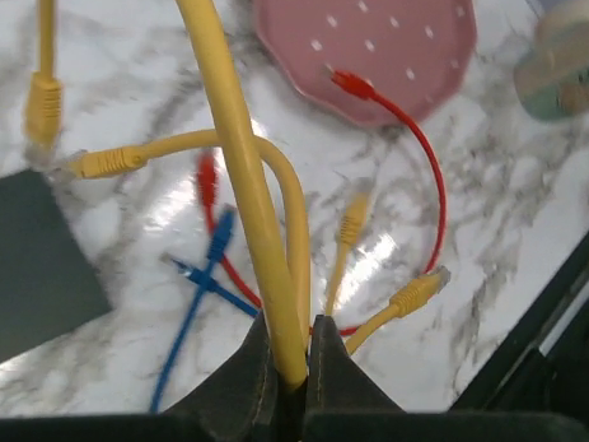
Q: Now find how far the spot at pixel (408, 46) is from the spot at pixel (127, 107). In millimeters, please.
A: ~229mm
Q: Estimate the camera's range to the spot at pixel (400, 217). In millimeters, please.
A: ~408mm
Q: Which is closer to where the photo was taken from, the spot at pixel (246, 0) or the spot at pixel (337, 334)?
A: The spot at pixel (337, 334)
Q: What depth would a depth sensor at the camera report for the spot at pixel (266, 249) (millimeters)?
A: ~88mm
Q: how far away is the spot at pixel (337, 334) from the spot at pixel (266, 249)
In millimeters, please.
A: ~41mm
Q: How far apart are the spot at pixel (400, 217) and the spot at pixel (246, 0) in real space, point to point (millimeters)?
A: ~205mm
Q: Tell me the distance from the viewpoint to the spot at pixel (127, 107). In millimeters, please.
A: ~357mm
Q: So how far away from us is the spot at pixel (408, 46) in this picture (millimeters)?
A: ~420mm
